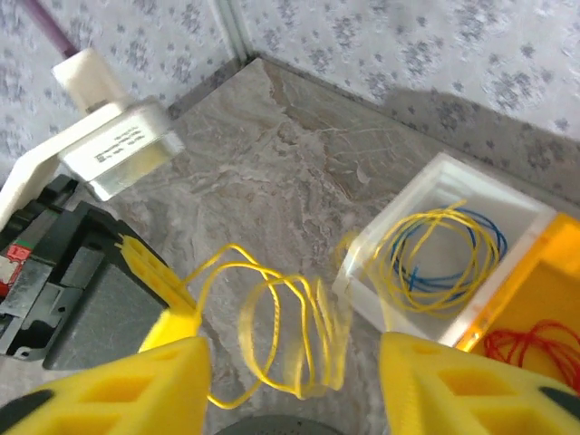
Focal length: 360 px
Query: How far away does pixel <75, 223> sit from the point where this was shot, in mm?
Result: 151 millimetres
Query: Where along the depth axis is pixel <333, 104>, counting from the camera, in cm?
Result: 56.1 centimetres
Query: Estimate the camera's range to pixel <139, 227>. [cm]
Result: 50.6 centimetres
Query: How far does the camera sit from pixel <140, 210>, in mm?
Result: 521 millimetres
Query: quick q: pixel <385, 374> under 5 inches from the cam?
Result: Yes
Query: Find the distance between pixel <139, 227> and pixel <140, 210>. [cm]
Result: 2.9 centimetres
